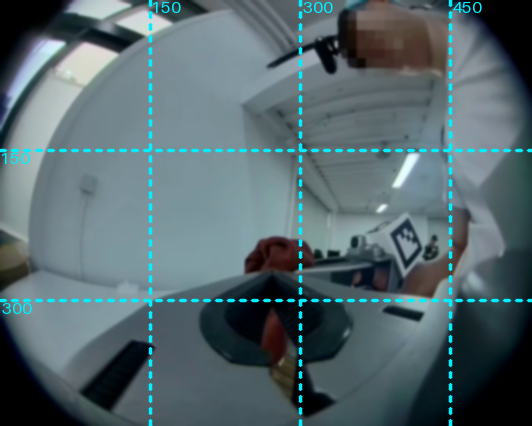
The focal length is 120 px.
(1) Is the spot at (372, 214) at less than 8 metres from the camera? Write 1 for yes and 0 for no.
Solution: 1
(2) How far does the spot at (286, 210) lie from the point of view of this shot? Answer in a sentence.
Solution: It's about 1.7 metres away.
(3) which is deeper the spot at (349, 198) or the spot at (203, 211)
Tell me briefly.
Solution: Probably the spot at (349, 198).
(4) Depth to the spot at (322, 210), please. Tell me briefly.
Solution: Estimated at 3.7 metres.
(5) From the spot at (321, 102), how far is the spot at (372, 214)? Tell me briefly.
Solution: Best guess: 4.3 metres.
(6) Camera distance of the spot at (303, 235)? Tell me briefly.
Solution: 2.6 metres or so.
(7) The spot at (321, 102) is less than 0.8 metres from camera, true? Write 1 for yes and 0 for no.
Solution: 0
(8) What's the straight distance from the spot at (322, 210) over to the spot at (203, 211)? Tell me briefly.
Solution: 3.6 metres
